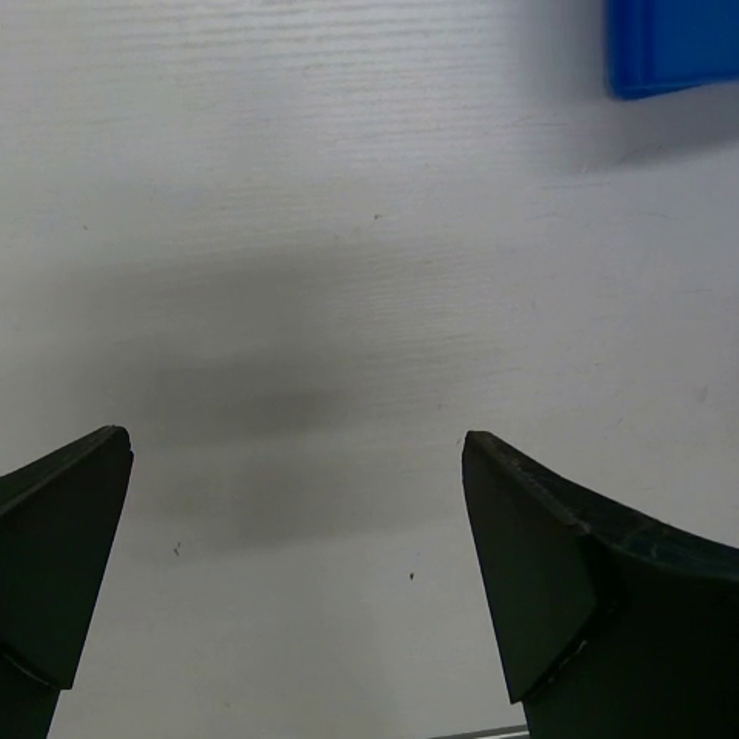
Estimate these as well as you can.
the blue tray at (x=667, y=45) depth along approach from the gripper tips: 12.7 cm.
the blue tray at (x=667, y=45) offset from gripper (L/R): 12.0 cm right.
